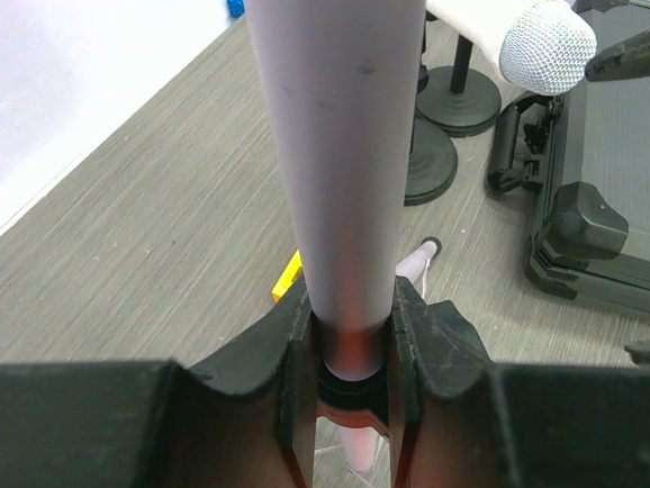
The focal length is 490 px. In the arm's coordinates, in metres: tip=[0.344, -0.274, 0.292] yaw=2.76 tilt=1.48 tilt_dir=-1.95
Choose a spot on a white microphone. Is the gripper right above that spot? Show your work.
White microphone: at (523, 27)
Where the gripper would land: (370, 452)
Gap right in the image ≈ 0.087 m
Gap up in the image ≈ 0.156 m
Image right, in the arm's axes = (cos(yaw), sin(yaw)) = (cos(2.76), sin(2.76)) = (-0.928, 0.372)
Image up, in the arm's axes = (-sin(yaw), cos(yaw)) = (-0.372, -0.928)
Move = gap right × image right + gap up × image up = 0.087 × (-0.928, 0.372) + 0.156 × (-0.372, -0.928) = (-0.139, -0.112) m
Goal = tip + move = (0.344, -0.274) + (-0.139, -0.112) = (0.205, -0.386) m
Distance to move = √((-0.139)² + (-0.112)²) = 0.179 m
Lined up (within 0.02 m)? 0.179 ≥ 0.02, so no
